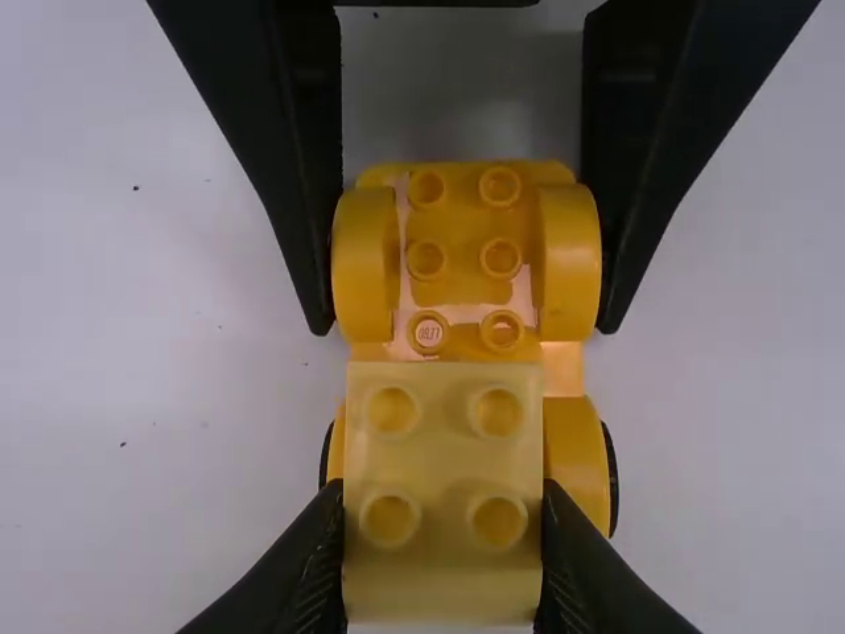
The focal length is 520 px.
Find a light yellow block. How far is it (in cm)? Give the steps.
Pixel: (444, 436)
Edge pixels: (345, 493), (541, 493)
Size in pixels = 541 - 345 = 196 px
Actual size ≈ 3.2 cm
Depth = focal length * actual size / size in pixels = 520 * 3.2 / 196 = 8.5 cm
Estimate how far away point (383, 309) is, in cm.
10.6
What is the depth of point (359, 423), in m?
0.085
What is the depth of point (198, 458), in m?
0.135
